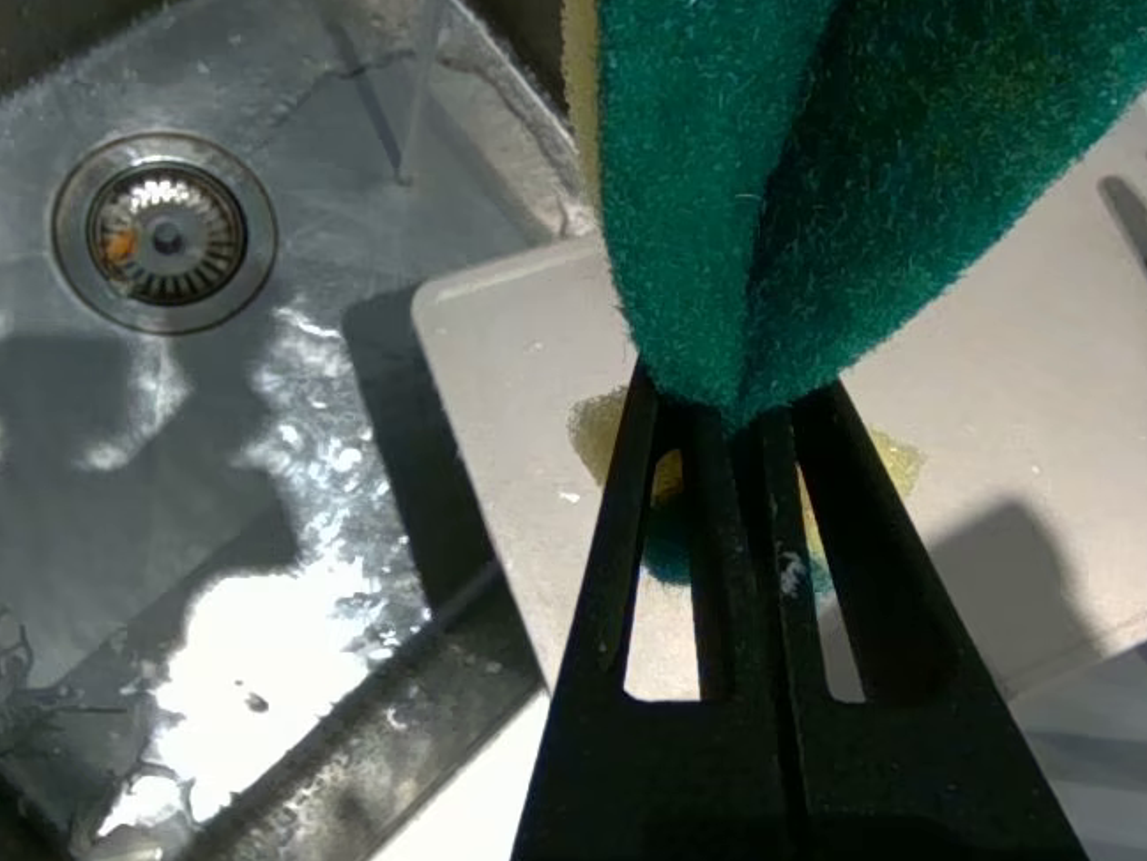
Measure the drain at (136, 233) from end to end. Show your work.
Real size: about 11.2 cm
Edges: (55, 233), (274, 233)
Apparent size = 274 - 55 = 219 px
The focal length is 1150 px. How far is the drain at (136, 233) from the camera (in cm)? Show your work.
Depth = focal length * real size / apparent size = 1150 * 11.2 / 219 = 58.8 cm
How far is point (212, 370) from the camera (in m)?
0.620
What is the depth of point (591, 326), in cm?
46.0
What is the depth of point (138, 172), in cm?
62.8
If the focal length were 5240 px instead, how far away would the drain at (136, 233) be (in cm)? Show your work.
Depth = focal length * real size / apparent size = 5240 * 11.2 / 219 = 268.0 cm
